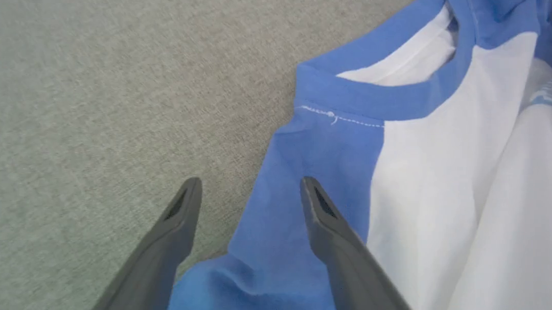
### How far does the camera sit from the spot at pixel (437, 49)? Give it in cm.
16.0 centimeters

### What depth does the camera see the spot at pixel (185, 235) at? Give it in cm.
8.1 centimeters

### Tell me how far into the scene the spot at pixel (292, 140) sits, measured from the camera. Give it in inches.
5.0 inches

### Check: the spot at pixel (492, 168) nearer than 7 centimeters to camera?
No

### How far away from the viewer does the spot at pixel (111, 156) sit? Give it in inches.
4.6 inches

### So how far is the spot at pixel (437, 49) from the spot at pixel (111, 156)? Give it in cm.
19.8 centimeters

